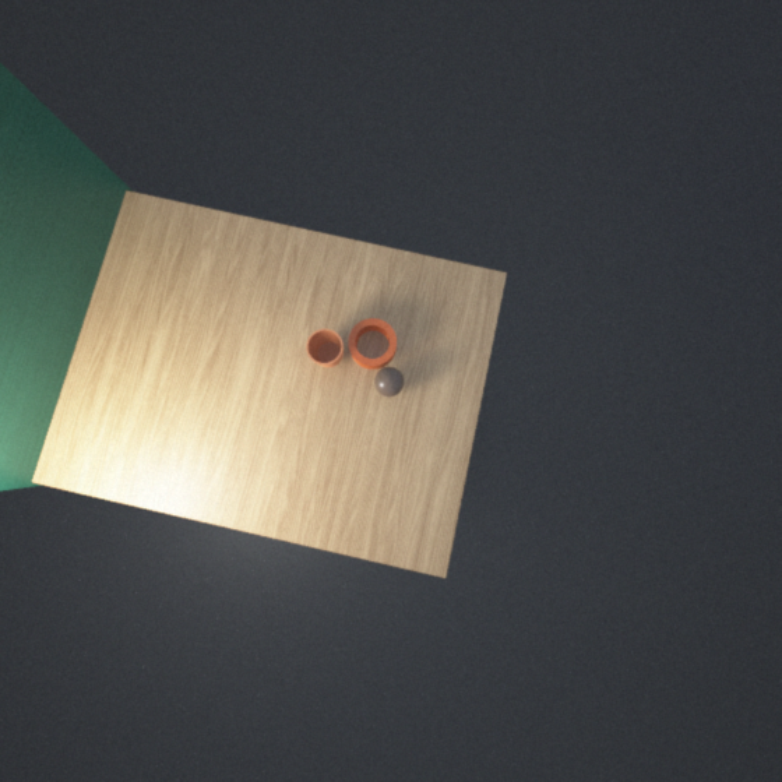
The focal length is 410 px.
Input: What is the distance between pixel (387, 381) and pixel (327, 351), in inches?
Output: 7 inches
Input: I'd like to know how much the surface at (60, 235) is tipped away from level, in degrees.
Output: 90°
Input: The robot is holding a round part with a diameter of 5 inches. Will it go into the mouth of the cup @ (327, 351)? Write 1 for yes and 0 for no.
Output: 0
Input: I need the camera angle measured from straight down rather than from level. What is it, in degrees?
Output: 7°
